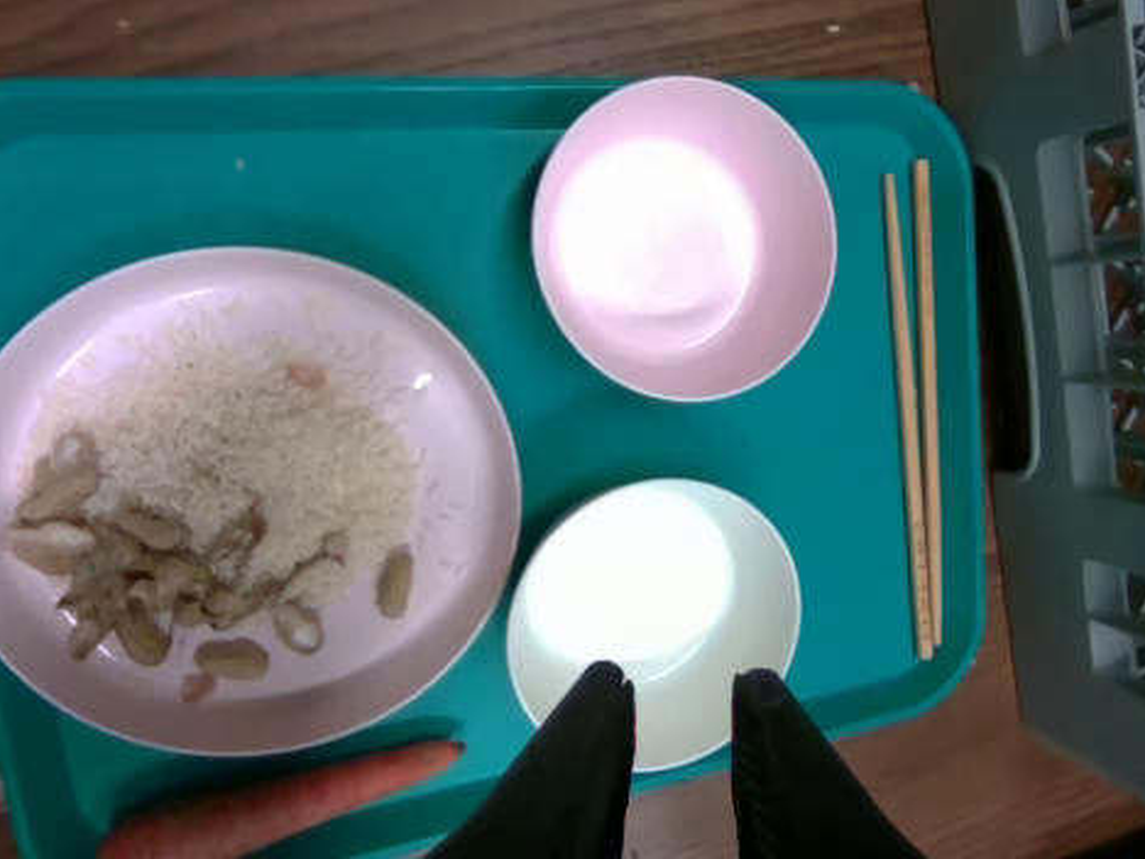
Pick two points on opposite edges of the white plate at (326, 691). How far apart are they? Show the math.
Physical size ~ 18.5 cm
Opposite edges: (231, 248), (231, 752)
Size in the image = 752 - 248 = 504 px
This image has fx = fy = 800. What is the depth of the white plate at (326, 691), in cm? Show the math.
Depth = focal length * physical size / size in the image = 800 * 18.5 / 504 = 29.4 cm
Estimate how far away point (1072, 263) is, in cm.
33.8
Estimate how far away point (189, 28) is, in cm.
28.2
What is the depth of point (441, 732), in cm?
33.5
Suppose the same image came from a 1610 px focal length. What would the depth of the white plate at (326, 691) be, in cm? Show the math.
Depth = focal length * physical size / size in the image = 1610 * 18.5 / 504 = 59.1 cm
